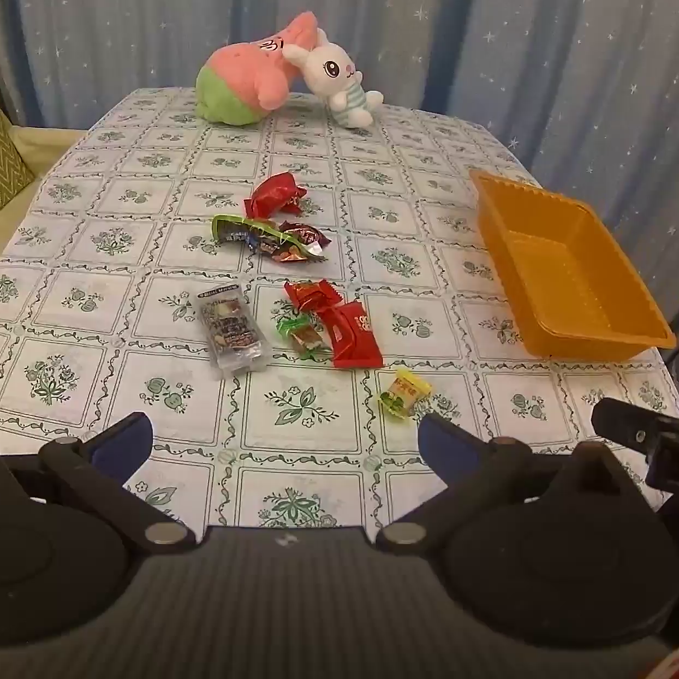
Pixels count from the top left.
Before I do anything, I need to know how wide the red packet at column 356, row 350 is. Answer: ~3.4 cm
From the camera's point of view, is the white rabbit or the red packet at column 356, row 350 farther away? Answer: the white rabbit
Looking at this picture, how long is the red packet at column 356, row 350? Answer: ~5.5 cm
